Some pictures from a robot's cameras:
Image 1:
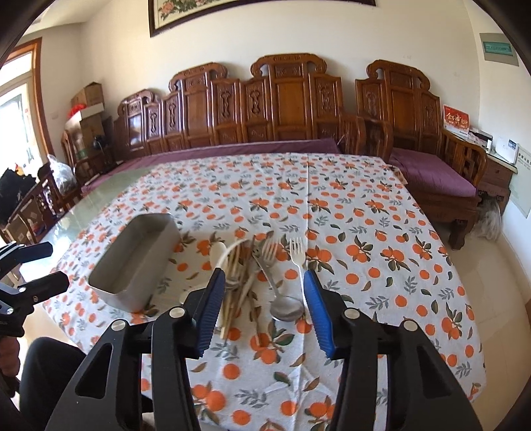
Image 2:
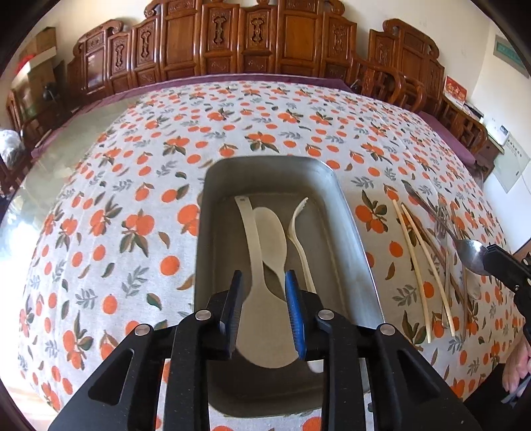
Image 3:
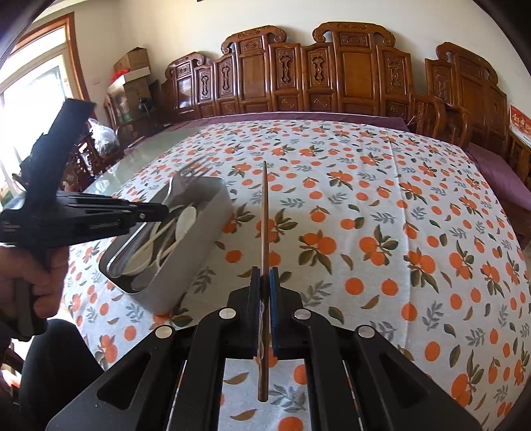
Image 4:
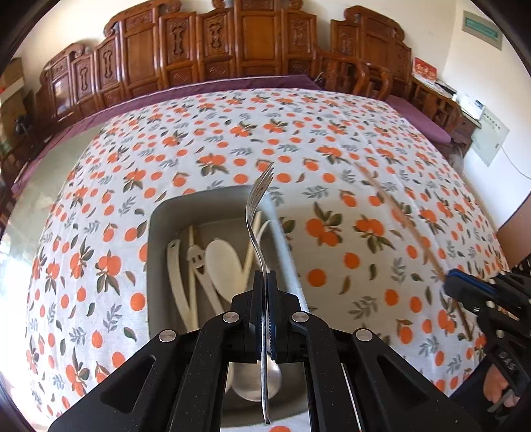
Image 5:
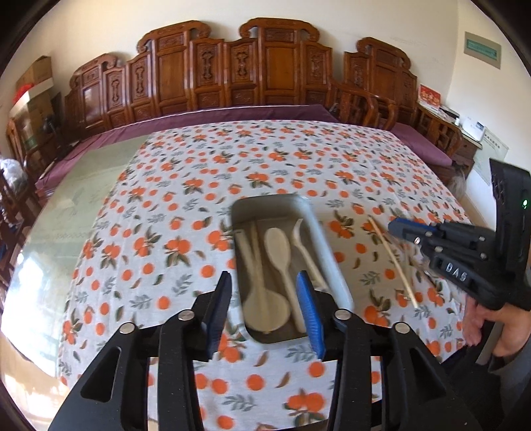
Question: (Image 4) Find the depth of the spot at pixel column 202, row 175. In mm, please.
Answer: That's 291 mm.

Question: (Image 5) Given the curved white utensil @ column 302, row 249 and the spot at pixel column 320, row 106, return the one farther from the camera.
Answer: The spot at pixel column 320, row 106, it's more distant.

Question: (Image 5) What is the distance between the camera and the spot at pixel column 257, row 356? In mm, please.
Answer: About 207 mm.

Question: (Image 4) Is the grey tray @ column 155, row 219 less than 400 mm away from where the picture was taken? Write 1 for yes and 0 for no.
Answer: 1

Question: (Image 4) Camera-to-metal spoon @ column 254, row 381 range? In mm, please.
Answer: Roughly 139 mm from the viewpoint.

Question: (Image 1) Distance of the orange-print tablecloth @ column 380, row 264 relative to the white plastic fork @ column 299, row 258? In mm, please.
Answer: They're about 143 mm apart.

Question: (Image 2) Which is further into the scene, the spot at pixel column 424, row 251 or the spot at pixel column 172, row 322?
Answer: I think the spot at pixel column 424, row 251.

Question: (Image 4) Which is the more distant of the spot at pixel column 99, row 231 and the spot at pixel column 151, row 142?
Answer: The spot at pixel column 151, row 142, it's more distant.

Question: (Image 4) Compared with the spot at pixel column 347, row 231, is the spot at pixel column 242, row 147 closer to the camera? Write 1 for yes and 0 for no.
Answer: 0

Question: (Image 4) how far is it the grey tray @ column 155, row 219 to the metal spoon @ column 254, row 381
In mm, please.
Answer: It comes to 177 mm.

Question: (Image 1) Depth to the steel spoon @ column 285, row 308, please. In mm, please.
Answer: Depth: 252 mm.

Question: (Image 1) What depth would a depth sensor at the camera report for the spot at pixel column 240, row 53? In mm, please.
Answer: The spot at pixel column 240, row 53 sits about 1092 mm away.

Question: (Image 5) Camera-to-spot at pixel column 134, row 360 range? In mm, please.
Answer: 52 mm.

